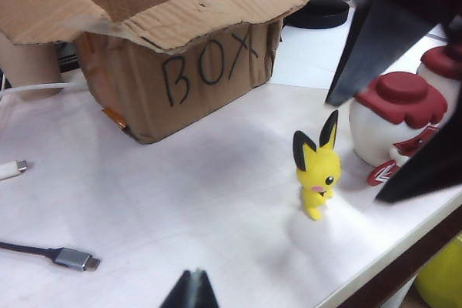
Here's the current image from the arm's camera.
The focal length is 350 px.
What's the horizontal offset of the doll at [317, 166] from the tool tip in this view (millimeters)? Answer in JSON. Use signs: + is right. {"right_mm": 66}
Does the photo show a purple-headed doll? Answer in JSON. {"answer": false}
